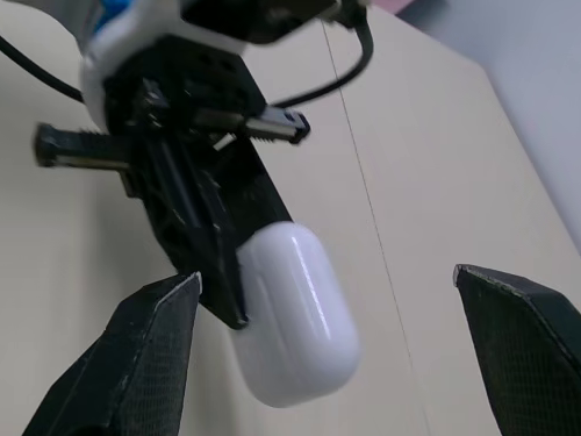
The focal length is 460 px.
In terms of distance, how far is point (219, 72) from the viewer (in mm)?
162

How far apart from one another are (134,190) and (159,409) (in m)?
0.11

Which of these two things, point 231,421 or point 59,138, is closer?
point 59,138

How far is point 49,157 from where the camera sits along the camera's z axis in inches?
5.65

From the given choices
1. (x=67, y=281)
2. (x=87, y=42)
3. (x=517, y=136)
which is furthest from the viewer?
(x=517, y=136)

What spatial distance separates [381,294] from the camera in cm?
36.2

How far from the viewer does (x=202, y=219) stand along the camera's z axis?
0.450 feet

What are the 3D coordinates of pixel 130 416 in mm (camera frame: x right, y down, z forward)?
(-22, 28, 61)

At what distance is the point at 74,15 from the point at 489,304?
182mm

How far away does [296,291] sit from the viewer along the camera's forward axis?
0.403 feet

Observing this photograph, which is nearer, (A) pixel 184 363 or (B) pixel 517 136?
(A) pixel 184 363

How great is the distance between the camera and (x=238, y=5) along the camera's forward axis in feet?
0.46

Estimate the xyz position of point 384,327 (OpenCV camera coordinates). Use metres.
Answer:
(0.072, 0.085, 0.344)

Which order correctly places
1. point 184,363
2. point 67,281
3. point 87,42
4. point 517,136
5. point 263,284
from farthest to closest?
point 517,136, point 67,281, point 87,42, point 263,284, point 184,363

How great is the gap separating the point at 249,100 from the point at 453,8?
3.027 ft

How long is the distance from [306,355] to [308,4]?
0.334ft

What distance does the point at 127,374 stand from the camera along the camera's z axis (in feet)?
0.20

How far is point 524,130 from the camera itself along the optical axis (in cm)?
75.7

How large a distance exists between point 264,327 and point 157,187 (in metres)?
0.06

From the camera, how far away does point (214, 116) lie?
0.528 ft

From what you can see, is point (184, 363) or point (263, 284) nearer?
point (184, 363)

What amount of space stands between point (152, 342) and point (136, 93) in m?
0.11

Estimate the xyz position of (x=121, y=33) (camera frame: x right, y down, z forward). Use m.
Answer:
(-0.057, -0.062, 0.154)
